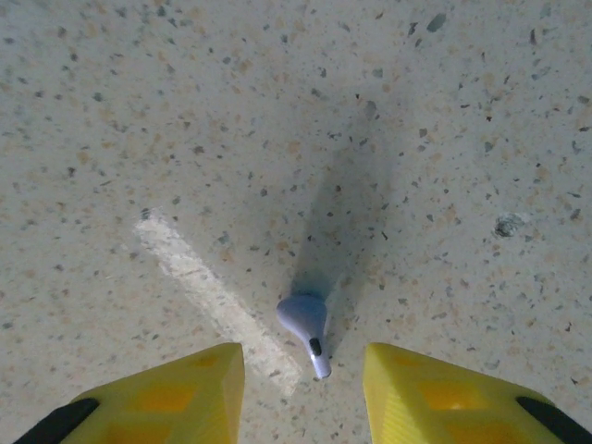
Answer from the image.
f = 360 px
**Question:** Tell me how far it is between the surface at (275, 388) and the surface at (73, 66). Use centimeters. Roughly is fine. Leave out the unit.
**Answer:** 13

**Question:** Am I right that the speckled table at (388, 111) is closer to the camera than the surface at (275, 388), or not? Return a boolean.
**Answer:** true

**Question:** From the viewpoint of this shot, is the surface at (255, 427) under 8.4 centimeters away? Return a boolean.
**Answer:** false

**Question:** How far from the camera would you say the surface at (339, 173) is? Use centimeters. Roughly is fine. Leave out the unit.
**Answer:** 11

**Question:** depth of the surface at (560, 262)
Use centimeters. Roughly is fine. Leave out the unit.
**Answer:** 11

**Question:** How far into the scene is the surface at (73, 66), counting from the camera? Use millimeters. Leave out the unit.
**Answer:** 110

